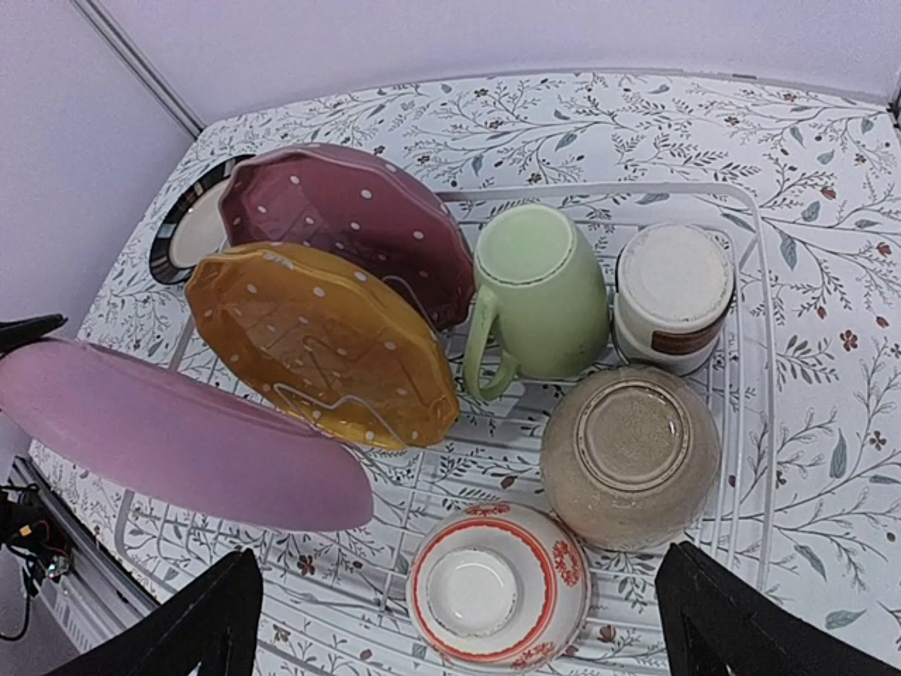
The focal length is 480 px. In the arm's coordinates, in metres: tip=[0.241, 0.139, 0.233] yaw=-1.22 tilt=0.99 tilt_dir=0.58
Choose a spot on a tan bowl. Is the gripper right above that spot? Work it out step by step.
Tan bowl: at (629, 444)
Going straight down, the gripper lands at: (560, 574)
Gap right in the picture ≈ 0.043 m
Gap up in the picture ≈ 0.061 m
Picture right, in the arm's axes = (cos(yaw), sin(yaw)) = (cos(-1.22), sin(-1.22)) = (0.344, -0.939)
Picture up, in the arm's axes = (-sin(yaw), cos(yaw)) = (0.939, 0.344)
Move = gap right · picture right + gap up · picture up = 0.043 · (0.344, -0.939) + 0.061 · (0.939, 0.344) = (0.072, -0.019) m
New position = tip + move = (0.241, 0.139) + (0.072, -0.019) = (0.313, 0.120) m
Length of the move = √(0.072² + (-0.019)²) = 0.074 m
Lined up (within 0.02 m)? 0.074 ≥ 0.02, so no
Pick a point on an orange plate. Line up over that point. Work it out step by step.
Orange plate: at (301, 324)
Going straight down, the gripper lands at: (560, 574)
Gap right in the picture ≈ -0.119 m
Gap up in the picture ≈ 0.133 m
Picture right, in the arm's axes = (cos(yaw), sin(yaw)) = (cos(-1.22), sin(-1.22)) = (0.344, -0.939)
Picture up, in the arm's axes = (-sin(yaw), cos(yaw)) = (0.939, 0.344)
Move = gap right · picture right + gap up · picture up = -0.119 · (0.344, -0.939) + 0.133 · (0.939, 0.344) = (0.084, 0.157) m
New position = tip + move = (0.241, 0.139) + (0.084, 0.157) = (0.325, 0.296) m
Length of the move = √(0.084² + 0.157²) = 0.178 m
Lined up to begin with (within 0.02 m)? 0.178 ≥ 0.02, so no
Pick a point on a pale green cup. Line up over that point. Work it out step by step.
Pale green cup: at (539, 280)
Going straight down, the gripper lands at: (560, 574)
Gap right in the picture ≈ 0.012 m (measured in the arm's xy plane; from this camera angle, the point appears left of the landing spot)
Gap up in the picture ≈ 0.139 m
Picture right, in the arm's axes = (cos(yaw), sin(yaw)) = (cos(-1.22), sin(-1.22)) = (0.344, -0.939)
Picture up, in the arm's axes = (-sin(yaw), cos(yaw)) = (0.939, 0.344)
Move = gap right · picture right + gap up · picture up = 0.012 · (0.344, -0.939) + 0.139 · (0.939, 0.344) = (0.135, 0.037) m
New position = tip + move = (0.241, 0.139) + (0.135, 0.037) = (0.376, 0.176) m
Length of the move = √(0.135² + 0.037²) = 0.140 m
Lined up to begin with (within 0.02 m)? 0.140 ≥ 0.02, so no
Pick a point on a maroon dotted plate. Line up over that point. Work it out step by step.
Maroon dotted plate: at (339, 200)
Going straight down, the gripper lands at: (560, 574)
Gap right in the picture ≈ -0.102 m
Gap up in the picture ≈ 0.217 m
Picture right, in the arm's axes = (cos(yaw), sin(yaw)) = (cos(-1.22), sin(-1.22)) = (0.344, -0.939)
Picture up, in the arm's axes = (-sin(yaw), cos(yaw)) = (0.939, 0.344)
Move = gap right · picture right + gap up · picture up = -0.102 · (0.344, -0.939) + 0.217 · (0.939, 0.344) = (0.169, 0.170) m
New position = tip + move = (0.241, 0.139) + (0.169, 0.170) = (0.410, 0.309) m
Length of the move = √(0.169² + 0.170²) = 0.240 m
Lined up to begin with (within 0.02 m)? 0.240 ≥ 0.02, so no
